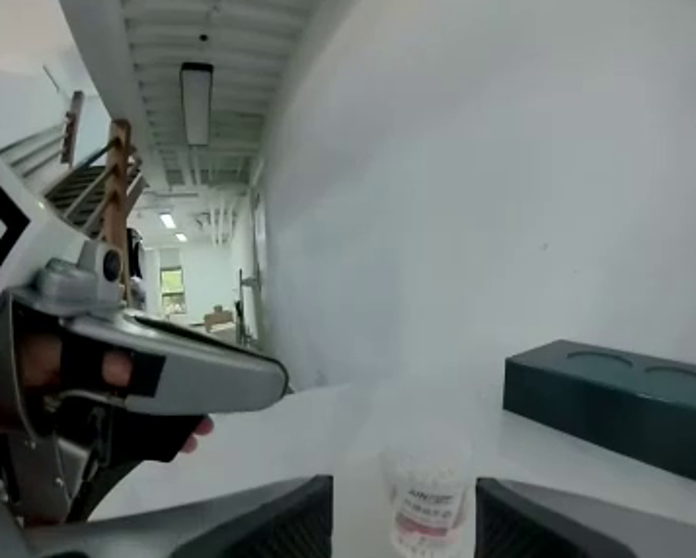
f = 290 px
**Question:** Which is the more distant of point column 615, row 473 and point column 371, row 192? Answer in a sentence.
**Answer:** Point column 371, row 192 is further away.

**Question:** how far away is point column 665, row 334 from the camera in this shot
Answer in a sentence.
**Answer:** Its depth is about 0.230 meters.

**Question:** How far away from the viewer does point column 386, row 322 sit? Tell me briefly.
**Answer:** Approximately 0.837 meters.

**Question:** In this photo, does point column 453, row 285 lie less than 0.5 meters from the point the shot was taken from?
**Answer:** no

**Question:** What depth would a depth sensor at the camera report for point column 197, row 465? Answer in a sentence.
**Answer:** Its depth is about 0.271 meters.

**Question:** How far does point column 386, row 322 sit from point column 240, row 315? Tell me briefly.
**Answer:** About 2.747 meters.

**Question:** Camera-to-point column 240, row 315 range? Tell me briefly.
**Answer:** Estimated at 3.239 meters.

**Question:** Measure the straight-line distance from point column 665, row 334 to point column 197, row 465. Tell me briefly.
**Answer:** Straight line: 0.571 meters.

